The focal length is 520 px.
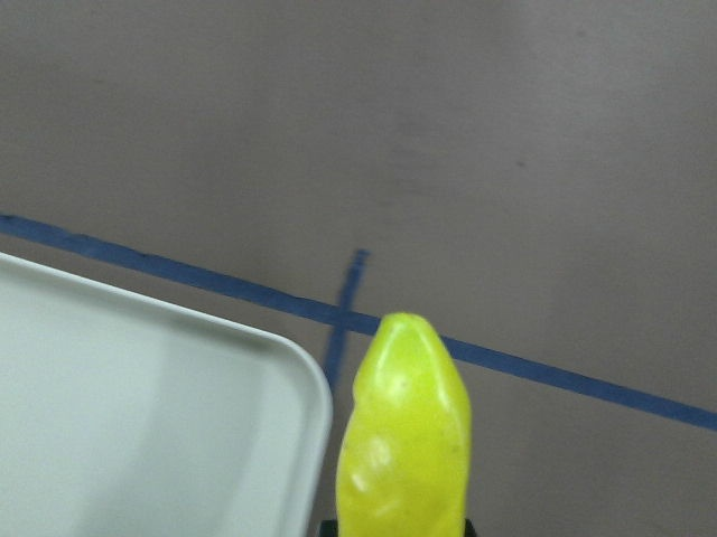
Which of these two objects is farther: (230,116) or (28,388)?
(230,116)

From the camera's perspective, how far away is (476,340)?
0.927 ft

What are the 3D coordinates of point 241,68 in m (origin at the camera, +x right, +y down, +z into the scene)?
(-0.062, -0.108, 0.277)

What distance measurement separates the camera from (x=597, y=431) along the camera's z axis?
0.289 metres

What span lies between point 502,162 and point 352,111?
0.295 ft

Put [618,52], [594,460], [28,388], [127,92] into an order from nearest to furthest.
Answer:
1. [28,388]
2. [127,92]
3. [594,460]
4. [618,52]

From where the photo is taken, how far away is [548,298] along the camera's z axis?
29.3 centimetres

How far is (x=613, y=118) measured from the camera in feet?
1.030

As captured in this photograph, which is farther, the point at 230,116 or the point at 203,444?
the point at 230,116

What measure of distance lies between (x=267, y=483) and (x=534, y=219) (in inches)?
7.92

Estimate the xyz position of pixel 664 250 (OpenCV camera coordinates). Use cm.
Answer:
(18.2, -1.3, 31.0)

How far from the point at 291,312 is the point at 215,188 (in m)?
0.075

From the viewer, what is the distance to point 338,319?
27.1 centimetres

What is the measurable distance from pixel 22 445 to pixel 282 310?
5.23 inches

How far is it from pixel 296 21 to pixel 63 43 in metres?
0.119

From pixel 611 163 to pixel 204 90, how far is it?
0.773ft

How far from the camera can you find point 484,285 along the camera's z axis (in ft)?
0.941

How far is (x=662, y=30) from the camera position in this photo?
329 millimetres

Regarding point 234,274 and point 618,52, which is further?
point 618,52

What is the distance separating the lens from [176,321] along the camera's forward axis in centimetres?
25.1

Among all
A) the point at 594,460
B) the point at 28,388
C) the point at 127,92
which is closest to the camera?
the point at 28,388

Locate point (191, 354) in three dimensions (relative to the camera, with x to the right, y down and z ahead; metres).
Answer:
(-0.082, 0.040, 0.254)

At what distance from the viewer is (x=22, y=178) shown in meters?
0.252
